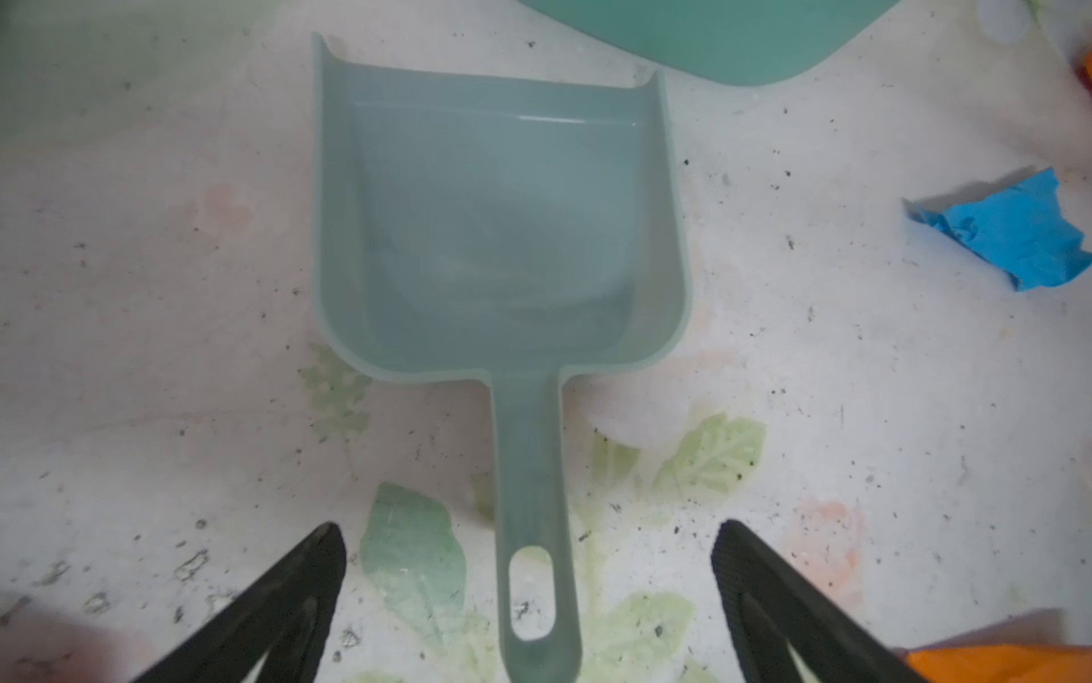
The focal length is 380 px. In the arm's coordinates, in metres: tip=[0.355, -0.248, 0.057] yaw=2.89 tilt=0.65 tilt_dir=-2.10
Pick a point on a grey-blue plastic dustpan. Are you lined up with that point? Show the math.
Grey-blue plastic dustpan: pixel (491, 237)
Spot straight below the gripper: (519, 533)
Offset right in the image: about -0.007 m
Offset up in the image: about 0.090 m
Image right, in the arm's axes = (cos(yaw), sin(yaw)) = (cos(2.89), sin(2.89)) = (-0.969, 0.249)
Image up, in the arm's axes = (-sin(yaw), cos(yaw)) = (-0.249, -0.969)
Move = offset right * image right + offset up * image up = -0.007 * (-0.969, 0.249) + 0.090 * (-0.249, -0.969) = (-0.016, -0.089) m
Goal = tip + move = (0.355, -0.248) + (-0.016, -0.089) = (0.339, -0.337) m
Length of the move = sqrt((-0.016)^2 + (-0.089)^2) = 0.090 m
Lined up (within 0.02 m)? 0.090 >= 0.02, so no
